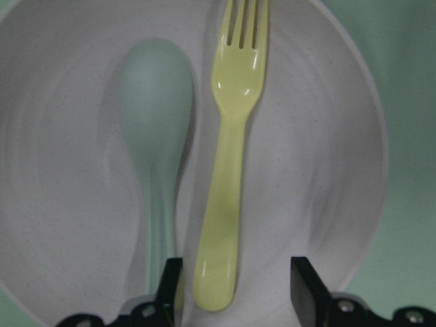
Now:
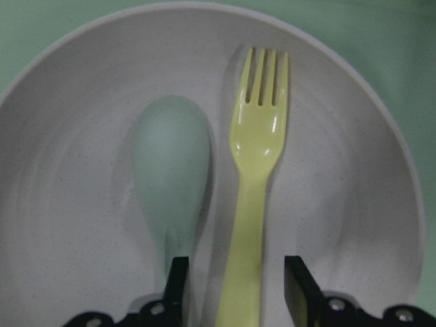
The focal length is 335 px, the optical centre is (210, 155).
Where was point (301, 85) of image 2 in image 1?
[280, 28]
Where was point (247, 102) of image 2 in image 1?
[229, 45]
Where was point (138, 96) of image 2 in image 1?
[124, 38]
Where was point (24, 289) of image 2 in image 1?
[14, 225]
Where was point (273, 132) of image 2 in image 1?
[252, 74]
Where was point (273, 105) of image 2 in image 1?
[253, 47]
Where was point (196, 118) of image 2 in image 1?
[180, 61]
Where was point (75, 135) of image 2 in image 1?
[61, 76]
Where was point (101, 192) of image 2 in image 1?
[88, 132]
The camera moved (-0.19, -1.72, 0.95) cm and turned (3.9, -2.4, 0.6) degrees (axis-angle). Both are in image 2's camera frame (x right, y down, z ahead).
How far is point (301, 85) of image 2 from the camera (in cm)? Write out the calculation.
In image 1: (280, 28)
Lens distortion: small
Corrected for the turn = (280, 28) rotated by (-3.9, 2.4, -0.6) degrees = (292, 52)
Parallax in y = 52 - 85 = -33 px
Pixels from centre = 52 - 155 = -103 px
Depth = (focal length · move down - pixels from centre · move ahead) / parallax = (335 · (-1.72) - (-103) · 0.95) / (-33) = (-576.2 - (-97.85)) / (-33) = -478.35 / (-33) = 14.5 cm
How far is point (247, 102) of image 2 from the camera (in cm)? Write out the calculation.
In image 1: (229, 45)
Lens distortion: small
Corrected for the turn = (229, 45) rotated by (-3.9, 2.4, -0.6) degrees = (242, 69)
Parallax in y = 69 - 102 = -33 px
Pixels from centre = 69 - 155 = -86 px
Depth = (focal length · move down - pixels from centre · move ahead) / parallax = (335 · (-1.72) - (-86) · 0.95) / (-33) = (-576.2 - (-81.7)) / (-33) = -494.5 / (-33) = 15.0 cm
